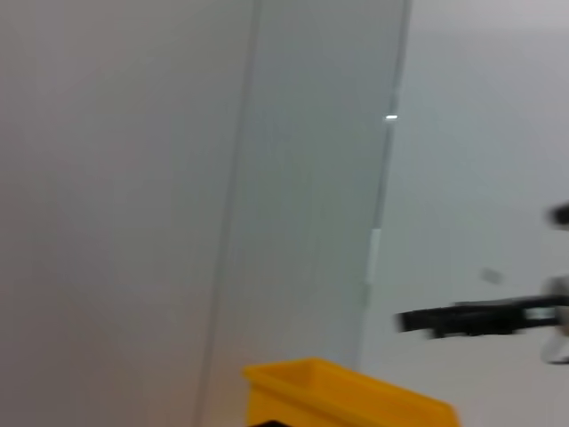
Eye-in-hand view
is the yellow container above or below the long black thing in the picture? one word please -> below
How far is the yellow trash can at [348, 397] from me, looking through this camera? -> approximately 25.3 in
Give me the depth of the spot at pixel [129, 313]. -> approximately 21.4 in
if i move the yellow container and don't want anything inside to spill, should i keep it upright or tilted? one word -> upright
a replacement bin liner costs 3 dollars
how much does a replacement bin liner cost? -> 3 dollars
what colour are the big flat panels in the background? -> pale grey
